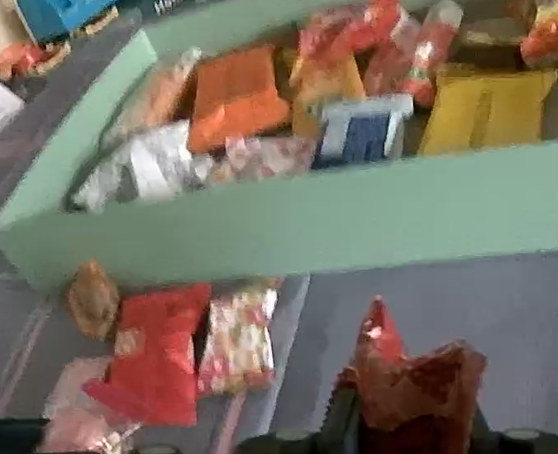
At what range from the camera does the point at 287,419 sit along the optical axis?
243 millimetres

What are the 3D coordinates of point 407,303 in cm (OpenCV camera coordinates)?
(5.5, 3.3, 26.2)

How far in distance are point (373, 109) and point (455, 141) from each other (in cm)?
5.8

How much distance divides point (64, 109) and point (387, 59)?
1.184 feet

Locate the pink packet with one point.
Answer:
(85, 424)

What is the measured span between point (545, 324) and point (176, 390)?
16.0 centimetres

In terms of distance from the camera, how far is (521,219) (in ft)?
0.796

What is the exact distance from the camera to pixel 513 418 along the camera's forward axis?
0.204 m

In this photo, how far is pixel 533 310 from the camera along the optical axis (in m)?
0.234

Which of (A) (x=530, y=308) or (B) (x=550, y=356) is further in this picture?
(A) (x=530, y=308)

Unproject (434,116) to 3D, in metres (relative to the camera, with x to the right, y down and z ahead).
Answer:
(0.079, -0.058, 0.308)

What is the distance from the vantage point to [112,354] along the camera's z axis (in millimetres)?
307

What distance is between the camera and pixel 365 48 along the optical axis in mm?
409

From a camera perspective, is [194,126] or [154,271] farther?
[194,126]

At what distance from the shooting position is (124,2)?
39.76 inches

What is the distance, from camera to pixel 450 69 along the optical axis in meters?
0.350

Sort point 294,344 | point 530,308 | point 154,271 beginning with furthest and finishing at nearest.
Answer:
point 154,271, point 294,344, point 530,308

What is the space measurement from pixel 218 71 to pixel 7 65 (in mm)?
681
